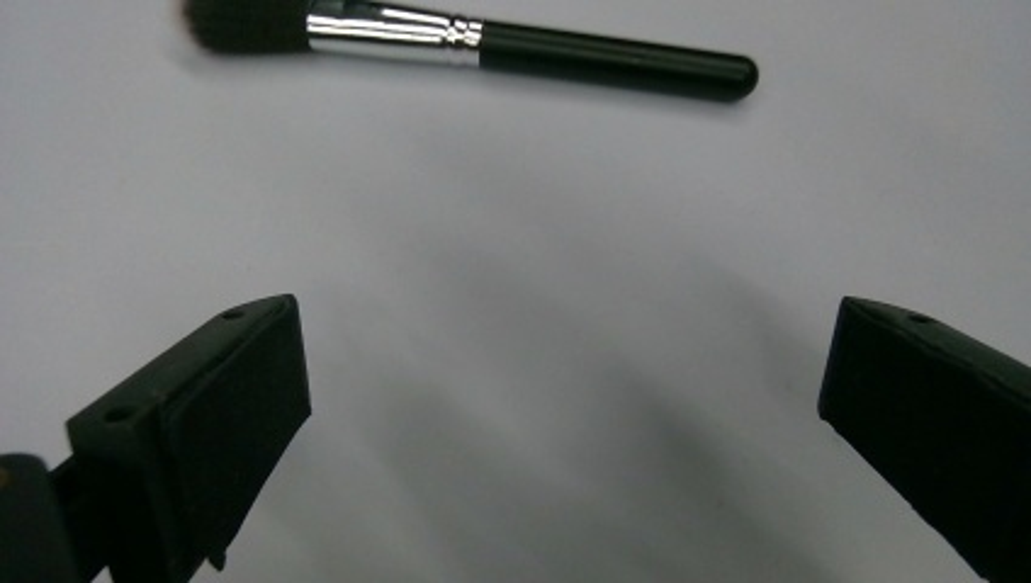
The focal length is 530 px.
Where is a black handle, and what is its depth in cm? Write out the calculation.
Pixel: (521, 49)
Edge pixels: (483, 44), (757, 82)
Span in pixels = √((757 − 483)² + (82 − 44)²) = 277 px
True span ≈ 7.3 cm
Distance from the camera = focal length × true span ÷ span in pixels = 530 × 7.3 ÷ 277 = 14.0 cm
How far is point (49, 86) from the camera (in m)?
0.139
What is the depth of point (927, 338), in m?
0.068
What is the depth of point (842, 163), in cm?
14.3
